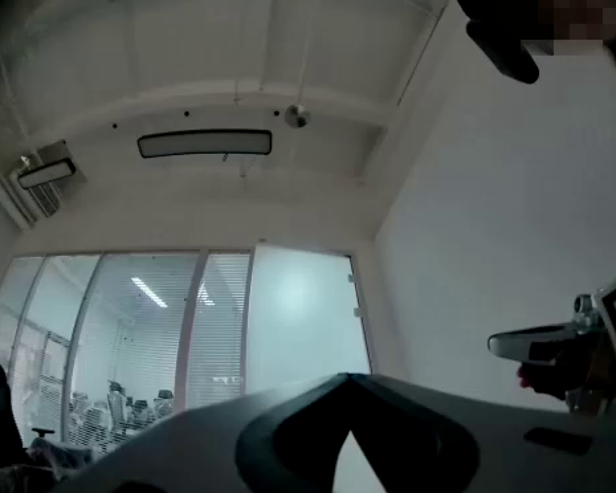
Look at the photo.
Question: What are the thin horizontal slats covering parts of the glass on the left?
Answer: Window blinds

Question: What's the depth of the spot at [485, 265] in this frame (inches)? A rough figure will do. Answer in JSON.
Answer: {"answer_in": 27}

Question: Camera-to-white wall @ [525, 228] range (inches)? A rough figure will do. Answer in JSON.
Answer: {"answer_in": 19}

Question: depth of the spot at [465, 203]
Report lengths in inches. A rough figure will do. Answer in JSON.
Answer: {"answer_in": 33}

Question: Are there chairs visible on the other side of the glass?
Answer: Yes, there are.

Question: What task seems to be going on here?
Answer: It isn't clear, as the camera is pointing up toward the ceiling and walls of an office-like room and no definite task can be seen.

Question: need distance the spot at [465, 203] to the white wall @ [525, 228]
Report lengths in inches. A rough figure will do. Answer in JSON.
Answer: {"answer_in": 15}

